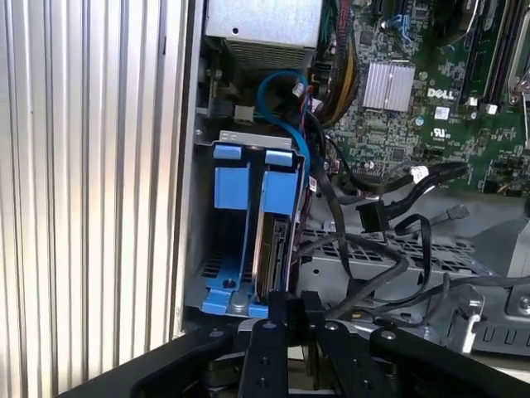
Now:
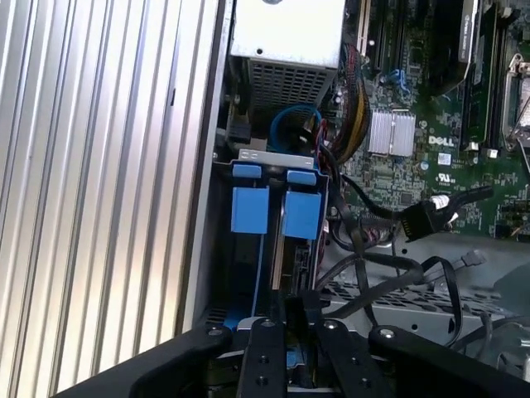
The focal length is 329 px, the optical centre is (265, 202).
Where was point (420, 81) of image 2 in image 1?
[425, 26]
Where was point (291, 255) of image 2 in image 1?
[270, 227]
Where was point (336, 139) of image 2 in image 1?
[325, 101]
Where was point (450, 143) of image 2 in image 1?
[450, 96]
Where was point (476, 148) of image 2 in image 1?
[475, 103]
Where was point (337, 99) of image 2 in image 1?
[332, 50]
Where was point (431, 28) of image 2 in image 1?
out of view
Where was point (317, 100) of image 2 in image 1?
[303, 66]
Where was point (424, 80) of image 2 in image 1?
[429, 25]
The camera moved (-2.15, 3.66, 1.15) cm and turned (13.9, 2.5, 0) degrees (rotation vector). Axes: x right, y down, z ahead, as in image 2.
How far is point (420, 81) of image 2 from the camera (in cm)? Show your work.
Same point in image 1: (425, 26)
Lens distortion: small
Corrected for the turn = (425, 26) rotated by (-13.9, -2.5, 0) degrees = (394, 121)
Disparity in y = 121 − 81 = 40 px
Pixels from centre = 121 − 202 = -81 px
Depth = (focal length × move down − pixels from centre × move ahead) / disparity = (329 × 3.66 − (-81) × 1.15) / 40 = (1204.14 − (-93.15)) / 40 = 1297.29 / 40 = 32.4 cm
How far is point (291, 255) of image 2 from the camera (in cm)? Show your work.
Same point in image 1: (270, 227)
Lens distortion: small
Corrected for the turn = (270, 227) rotated by (-13.9, -2.5, 0) degrees = (255, 310)
Disparity in y = 310 − 255 = 55 px
Pixels from centre = 310 − 202 = 108 px
Depth = (focal length × move down − pixels from centre × move ahead) / disparity = (329 × 3.66 − 108 × 1.15) / 55 = (1204.14 − 124.2) / 55 = 1079.94 / 55 = 19.6 cm
